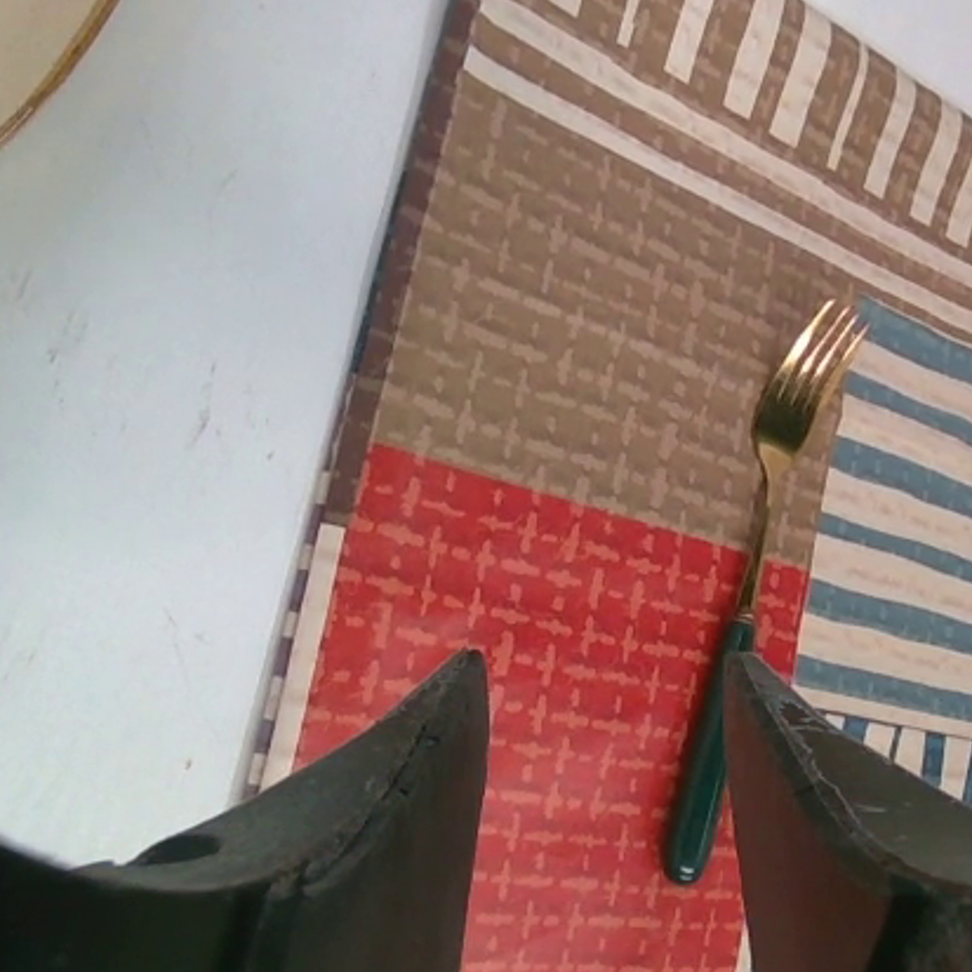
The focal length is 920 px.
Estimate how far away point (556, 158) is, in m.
0.271
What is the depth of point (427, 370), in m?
0.251
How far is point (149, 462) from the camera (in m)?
0.219
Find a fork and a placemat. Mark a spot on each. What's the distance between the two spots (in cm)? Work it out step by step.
Fork: at (827, 347), depth ≈ 31.9 cm
Placemat: at (648, 177), depth ≈ 28.7 cm
Gap in the image plane ≈ 7.8 cm
Depth gap = 31.9 - 28.7 = 3.2 cm
Total distance = √(gap in the image plane² + depth gap²) = √(7.8² + 3.2²) = 8.4 cm
